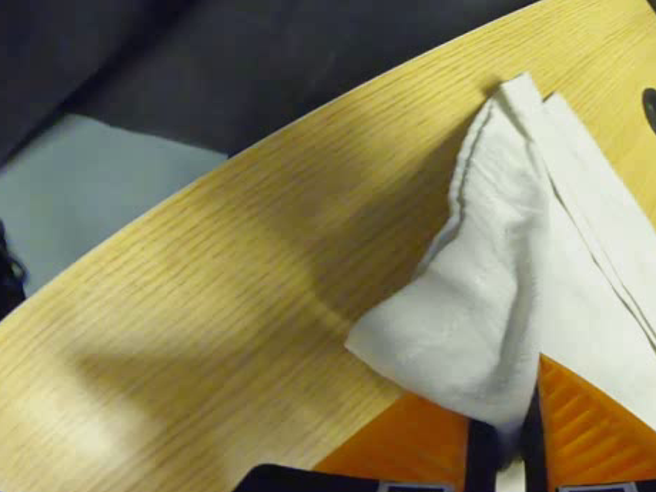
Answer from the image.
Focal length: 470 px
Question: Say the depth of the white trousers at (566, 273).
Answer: 20.8 centimetres

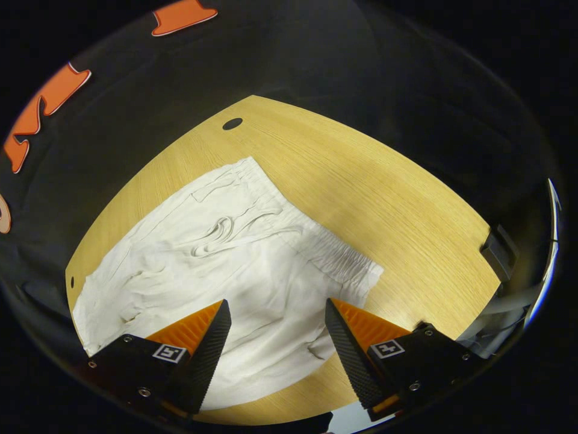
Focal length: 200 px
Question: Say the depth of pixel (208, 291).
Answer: 20.0 centimetres

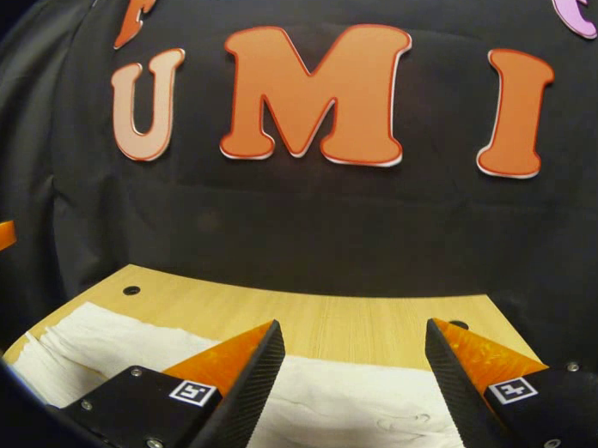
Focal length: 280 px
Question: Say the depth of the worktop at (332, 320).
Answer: 56.9 centimetres

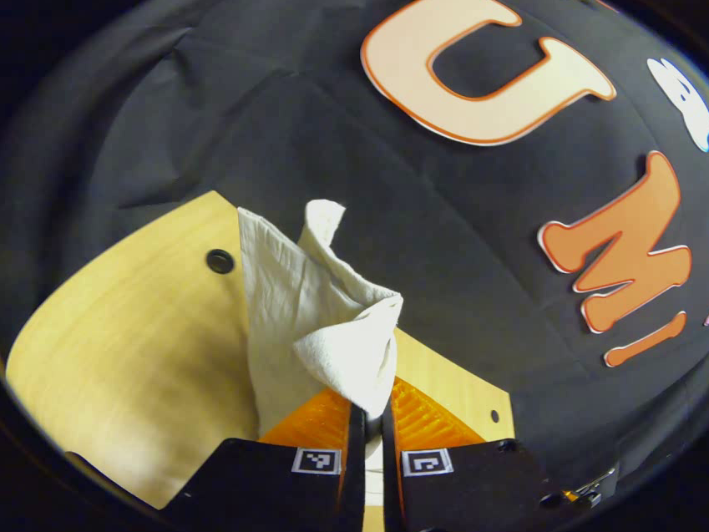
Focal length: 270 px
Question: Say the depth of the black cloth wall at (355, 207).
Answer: 45.1 centimetres

